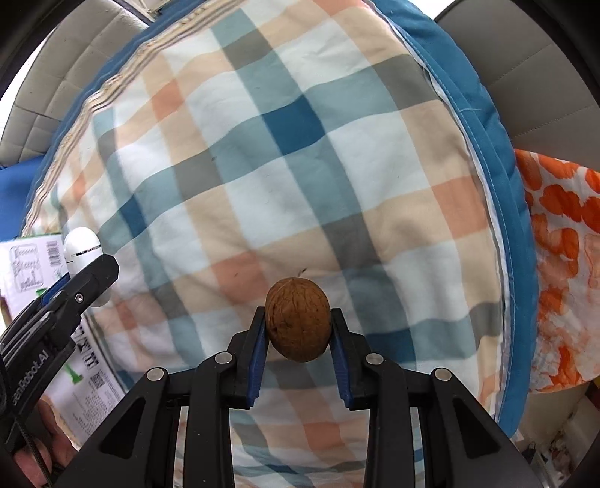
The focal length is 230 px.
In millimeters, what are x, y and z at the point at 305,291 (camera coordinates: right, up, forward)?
(3, -16, 101)

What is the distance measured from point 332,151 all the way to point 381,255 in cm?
5.8

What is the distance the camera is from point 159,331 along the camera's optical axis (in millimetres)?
154

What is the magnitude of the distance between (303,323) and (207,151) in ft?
0.357

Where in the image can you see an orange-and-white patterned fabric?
(558,270)

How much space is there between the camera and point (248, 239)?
4.95 inches

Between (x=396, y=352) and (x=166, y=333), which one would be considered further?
(x=166, y=333)

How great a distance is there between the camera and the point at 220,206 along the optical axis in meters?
0.125

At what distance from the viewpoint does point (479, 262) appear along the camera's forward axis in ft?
0.326

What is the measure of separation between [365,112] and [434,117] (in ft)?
0.123

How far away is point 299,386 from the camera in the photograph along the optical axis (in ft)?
0.463

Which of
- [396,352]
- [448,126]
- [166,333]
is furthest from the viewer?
[166,333]

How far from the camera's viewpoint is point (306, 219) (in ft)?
0.386

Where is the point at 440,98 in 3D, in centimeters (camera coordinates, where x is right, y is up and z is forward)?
(7.5, 8.3, 8.3)

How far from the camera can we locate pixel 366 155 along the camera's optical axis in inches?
4.06

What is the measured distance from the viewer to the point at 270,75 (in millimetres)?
102

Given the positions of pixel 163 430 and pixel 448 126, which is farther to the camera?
pixel 448 126

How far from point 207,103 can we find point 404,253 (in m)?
0.145
